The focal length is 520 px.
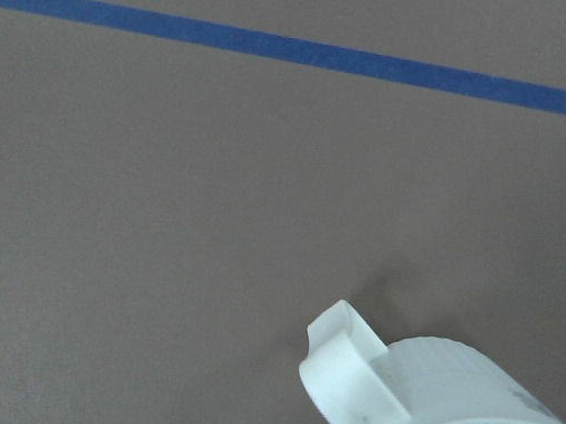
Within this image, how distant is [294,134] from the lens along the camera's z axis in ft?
0.728

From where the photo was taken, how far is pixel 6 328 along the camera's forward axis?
0.236 meters

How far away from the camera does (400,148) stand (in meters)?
0.217

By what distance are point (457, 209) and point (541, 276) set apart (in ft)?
0.147

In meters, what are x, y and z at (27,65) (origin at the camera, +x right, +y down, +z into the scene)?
(-0.111, -0.064, 0.234)

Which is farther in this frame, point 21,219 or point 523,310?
point 21,219

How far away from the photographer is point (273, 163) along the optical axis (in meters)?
0.223

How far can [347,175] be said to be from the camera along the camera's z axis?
220 millimetres

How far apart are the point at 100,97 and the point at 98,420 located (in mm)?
143

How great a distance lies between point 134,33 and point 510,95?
0.525 feet

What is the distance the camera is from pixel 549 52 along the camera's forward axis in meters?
0.211

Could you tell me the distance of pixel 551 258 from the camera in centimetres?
21.1

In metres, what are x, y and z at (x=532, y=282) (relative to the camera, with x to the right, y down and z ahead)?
(0.104, 0.029, 0.212)

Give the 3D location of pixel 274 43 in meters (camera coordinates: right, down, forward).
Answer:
(-0.003, -0.071, 0.223)

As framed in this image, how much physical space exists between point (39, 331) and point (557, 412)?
22.7 centimetres

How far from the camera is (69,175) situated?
0.762 feet

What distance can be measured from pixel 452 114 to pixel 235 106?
0.091 meters

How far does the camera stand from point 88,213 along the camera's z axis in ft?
0.759

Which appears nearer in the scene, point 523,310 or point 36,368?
point 523,310

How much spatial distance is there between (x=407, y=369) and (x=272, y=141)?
0.107m
